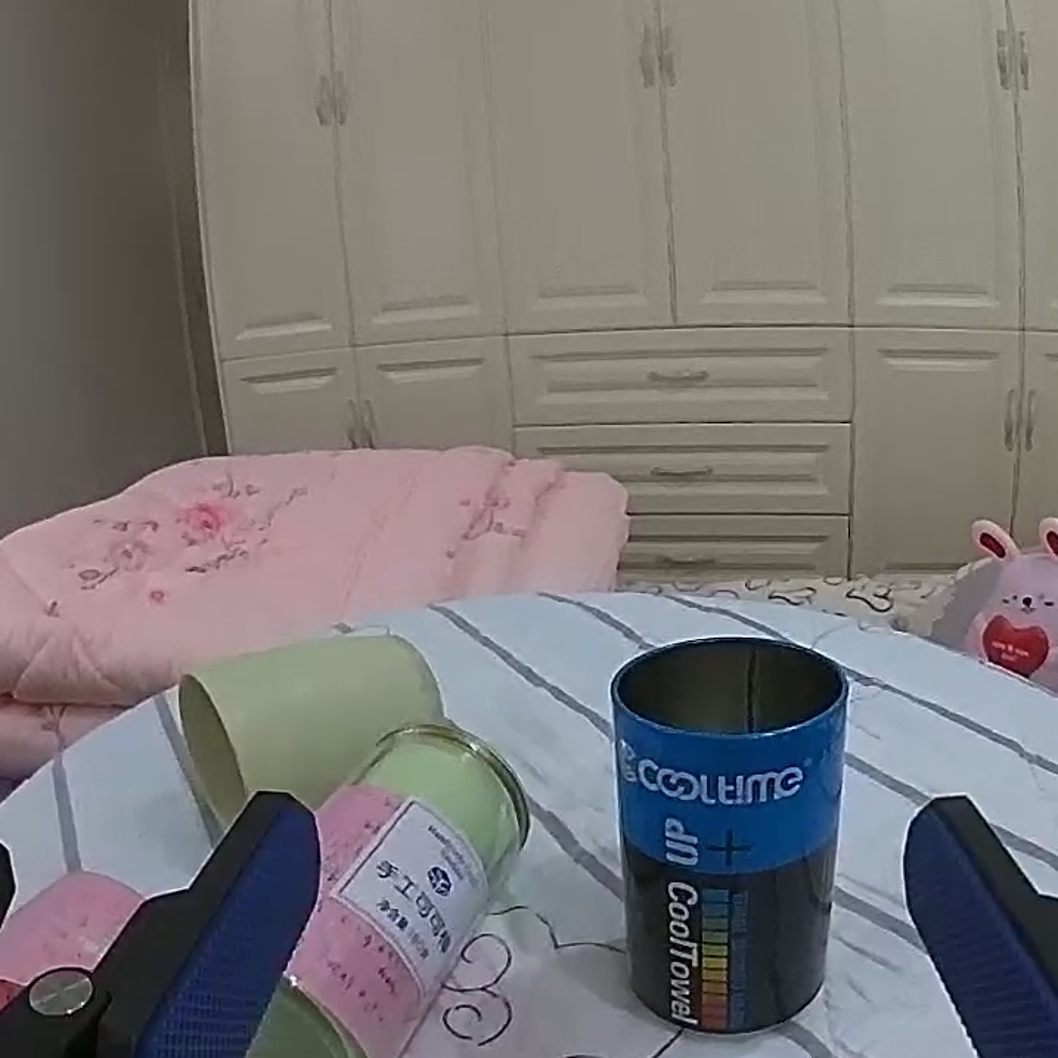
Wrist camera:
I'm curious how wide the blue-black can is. 5.9 centimetres
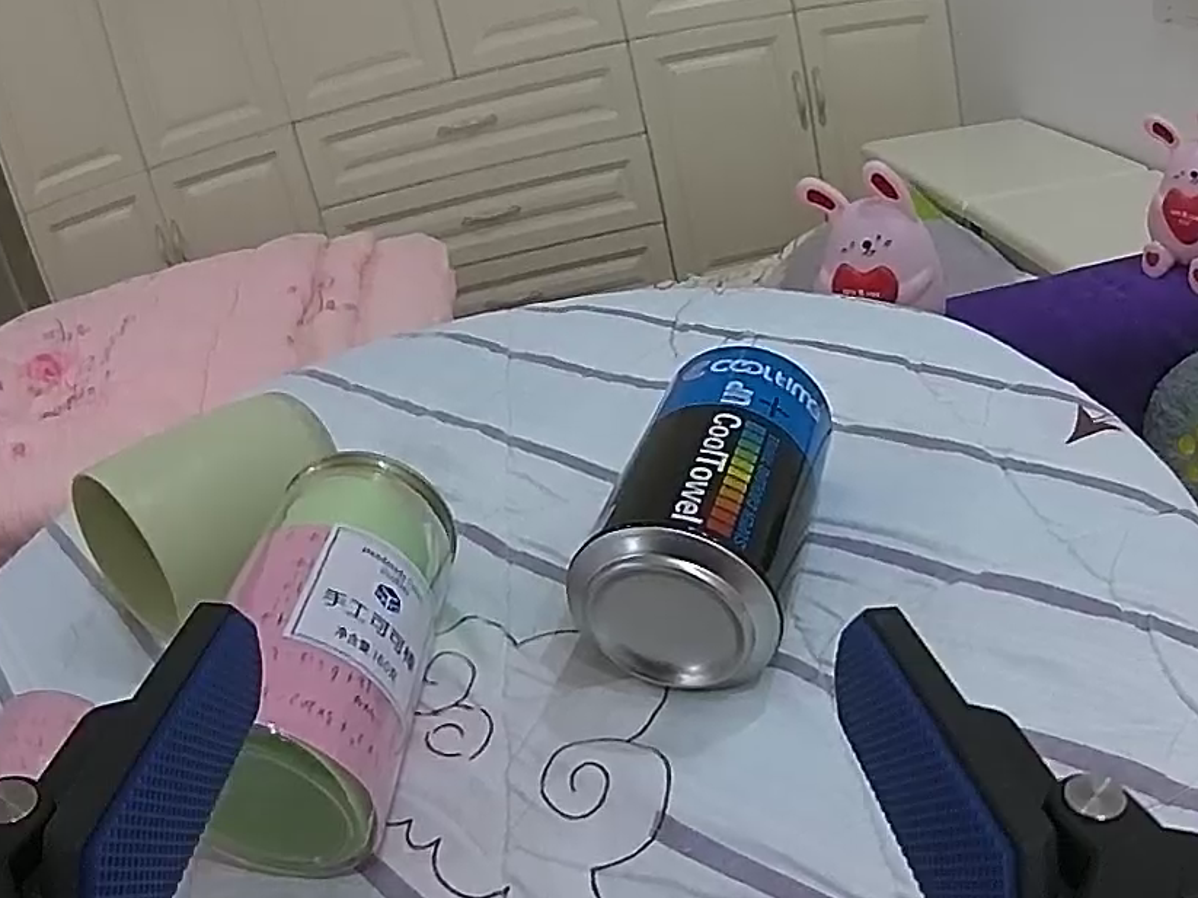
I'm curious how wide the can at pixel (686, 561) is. 5.6 centimetres
